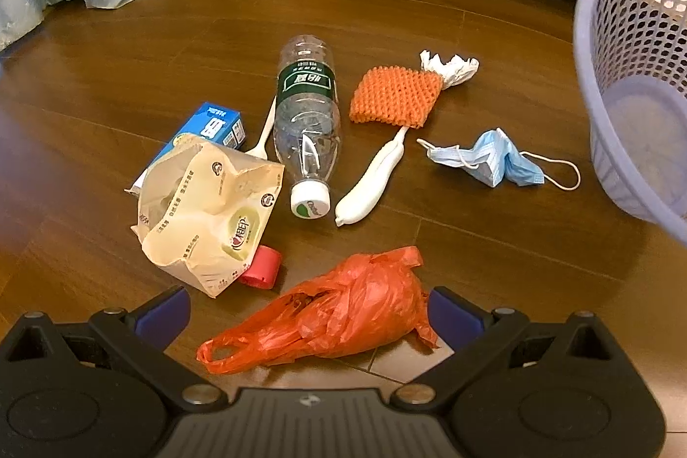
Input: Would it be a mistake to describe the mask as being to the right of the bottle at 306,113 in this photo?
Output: no
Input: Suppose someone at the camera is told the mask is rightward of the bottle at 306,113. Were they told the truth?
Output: yes
